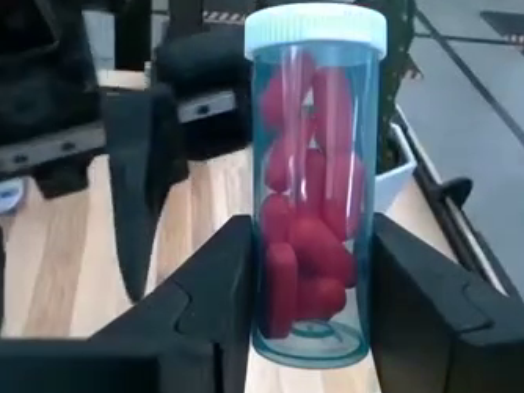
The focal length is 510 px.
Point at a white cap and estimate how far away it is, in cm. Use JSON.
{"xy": [284, 24], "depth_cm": 9.3}
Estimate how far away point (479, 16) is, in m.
4.077
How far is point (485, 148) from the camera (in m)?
2.652
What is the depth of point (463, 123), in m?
2.819
